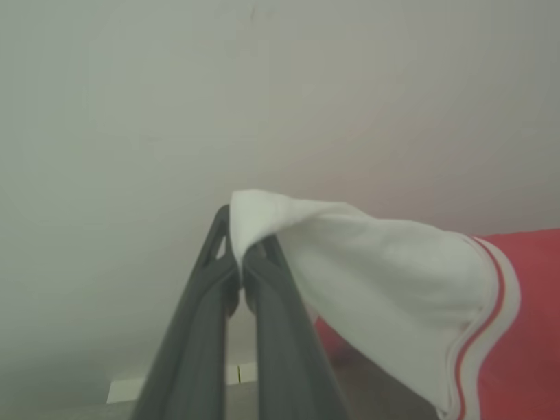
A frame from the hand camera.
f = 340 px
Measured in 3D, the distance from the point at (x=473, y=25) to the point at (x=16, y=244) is 0.491m.
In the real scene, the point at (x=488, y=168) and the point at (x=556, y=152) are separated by 0.070m, point to point.
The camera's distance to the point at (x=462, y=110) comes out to 0.309m.
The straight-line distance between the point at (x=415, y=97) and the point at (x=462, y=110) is 0.048m.
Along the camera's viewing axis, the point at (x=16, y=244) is 0.343m out.
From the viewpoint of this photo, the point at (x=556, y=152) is 0.339m away.
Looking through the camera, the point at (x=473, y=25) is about 0.272m away.
